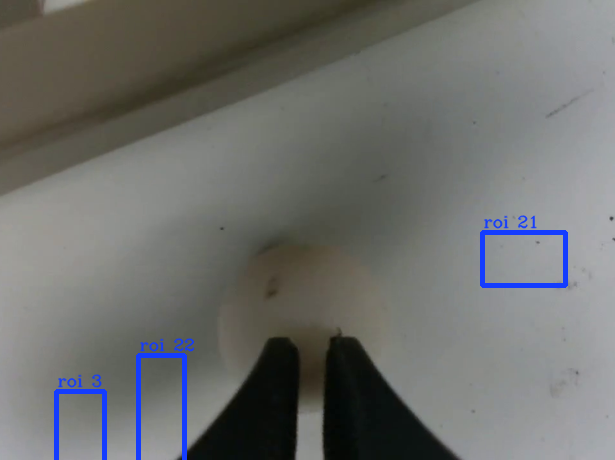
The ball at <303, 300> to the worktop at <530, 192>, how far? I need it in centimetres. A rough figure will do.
Around 9 cm

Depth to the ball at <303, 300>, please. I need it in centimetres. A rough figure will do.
Around 15 cm

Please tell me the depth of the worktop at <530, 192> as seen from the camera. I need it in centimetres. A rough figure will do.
Around 19 cm

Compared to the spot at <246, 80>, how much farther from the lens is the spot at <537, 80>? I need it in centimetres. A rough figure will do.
Around 3 cm

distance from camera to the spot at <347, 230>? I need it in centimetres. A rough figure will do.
Around 17 cm

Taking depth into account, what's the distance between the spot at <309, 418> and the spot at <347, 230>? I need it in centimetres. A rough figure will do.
Around 5 cm

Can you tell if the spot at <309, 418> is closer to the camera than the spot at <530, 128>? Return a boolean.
True

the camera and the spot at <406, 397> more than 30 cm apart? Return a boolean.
False

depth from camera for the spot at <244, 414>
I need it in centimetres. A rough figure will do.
Around 9 cm

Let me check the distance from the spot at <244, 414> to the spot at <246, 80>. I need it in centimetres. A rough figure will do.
Around 12 cm

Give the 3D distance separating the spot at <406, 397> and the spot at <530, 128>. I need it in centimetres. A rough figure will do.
Around 10 cm

